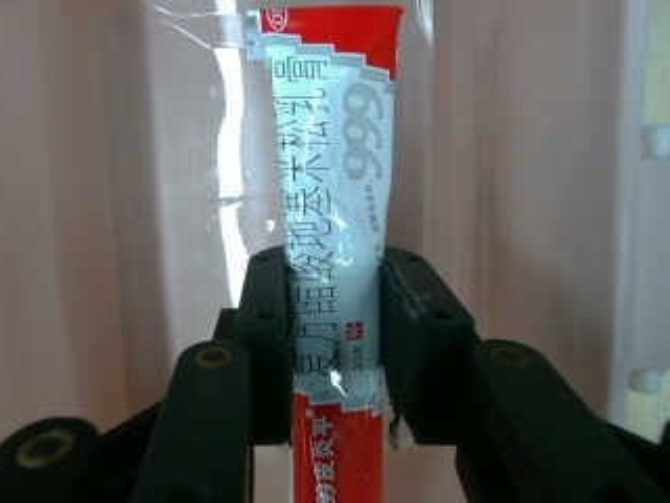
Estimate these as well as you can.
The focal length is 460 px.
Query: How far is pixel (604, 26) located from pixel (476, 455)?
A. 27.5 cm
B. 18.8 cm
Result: B
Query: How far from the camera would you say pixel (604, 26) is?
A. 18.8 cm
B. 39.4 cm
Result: A
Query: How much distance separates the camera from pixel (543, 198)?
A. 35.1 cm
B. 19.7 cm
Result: B
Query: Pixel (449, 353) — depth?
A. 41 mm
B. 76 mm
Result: B
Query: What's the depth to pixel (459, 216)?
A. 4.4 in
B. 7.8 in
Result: B
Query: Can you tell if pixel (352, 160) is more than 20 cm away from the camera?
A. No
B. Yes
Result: A
